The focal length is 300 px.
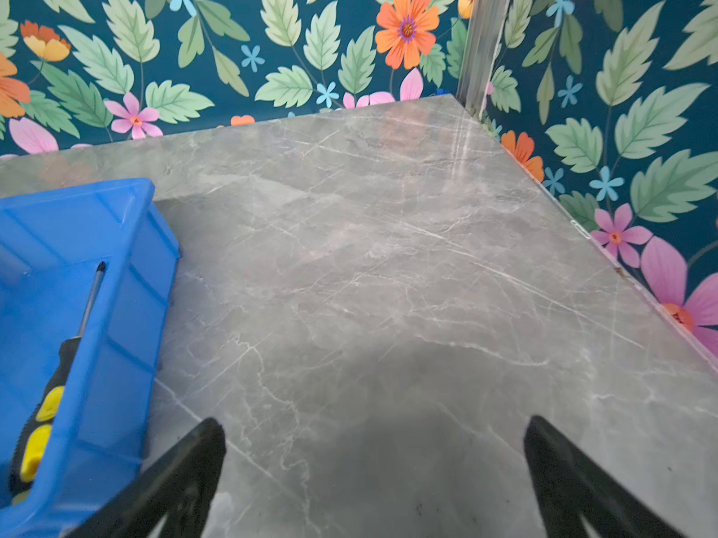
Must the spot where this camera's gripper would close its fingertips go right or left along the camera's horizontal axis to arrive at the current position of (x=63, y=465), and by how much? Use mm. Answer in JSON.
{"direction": "left", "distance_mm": 113}

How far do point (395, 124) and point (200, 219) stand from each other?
257mm

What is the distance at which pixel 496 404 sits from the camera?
179mm

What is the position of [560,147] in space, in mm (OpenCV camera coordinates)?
(223, -126, 327)

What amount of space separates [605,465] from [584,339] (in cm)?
7.2

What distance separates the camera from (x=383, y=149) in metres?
0.351

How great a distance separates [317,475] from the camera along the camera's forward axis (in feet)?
0.529

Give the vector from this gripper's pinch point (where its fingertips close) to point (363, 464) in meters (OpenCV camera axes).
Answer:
(0.002, 0.049, 0.068)

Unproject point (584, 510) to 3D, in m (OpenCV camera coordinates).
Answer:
(0.050, 0.051, 0.068)

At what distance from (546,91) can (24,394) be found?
0.515 meters

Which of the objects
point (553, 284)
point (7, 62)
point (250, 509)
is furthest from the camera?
point (7, 62)

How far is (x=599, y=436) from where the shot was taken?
0.167m

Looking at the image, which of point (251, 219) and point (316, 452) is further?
point (251, 219)

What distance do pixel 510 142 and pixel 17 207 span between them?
19.23 inches

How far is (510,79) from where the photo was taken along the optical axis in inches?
14.86

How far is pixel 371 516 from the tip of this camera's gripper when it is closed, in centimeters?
8.5

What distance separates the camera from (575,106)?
0.305 m

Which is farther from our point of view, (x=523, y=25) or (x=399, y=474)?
(x=523, y=25)

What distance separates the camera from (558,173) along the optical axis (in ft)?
1.106

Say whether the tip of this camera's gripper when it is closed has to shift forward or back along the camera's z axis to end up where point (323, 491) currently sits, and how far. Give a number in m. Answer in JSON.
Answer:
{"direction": "forward", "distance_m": 0.062}

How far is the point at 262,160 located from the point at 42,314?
22.6 cm

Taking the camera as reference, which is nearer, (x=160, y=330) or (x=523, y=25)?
(x=160, y=330)

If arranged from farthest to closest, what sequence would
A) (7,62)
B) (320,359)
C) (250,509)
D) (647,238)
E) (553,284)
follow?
(7,62) → (647,238) → (553,284) → (320,359) → (250,509)

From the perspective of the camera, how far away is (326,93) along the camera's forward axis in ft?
1.357

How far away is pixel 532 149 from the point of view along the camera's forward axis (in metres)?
0.365

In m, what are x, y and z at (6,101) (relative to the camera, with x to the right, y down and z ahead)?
(-0.414, -0.184, 0.356)

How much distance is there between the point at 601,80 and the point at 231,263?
0.371m
